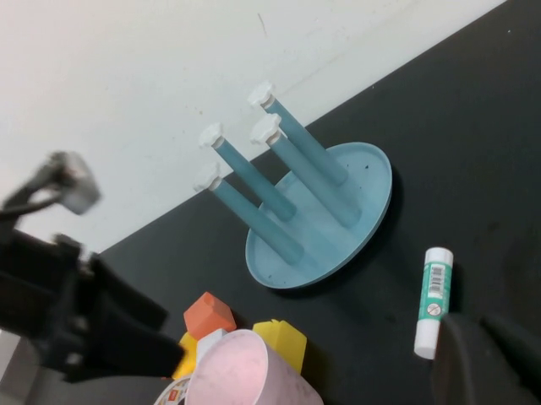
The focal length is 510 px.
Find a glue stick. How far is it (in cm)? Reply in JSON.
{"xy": [438, 257], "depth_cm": 35.9}
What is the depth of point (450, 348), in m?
0.10
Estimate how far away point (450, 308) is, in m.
0.35
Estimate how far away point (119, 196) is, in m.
0.79
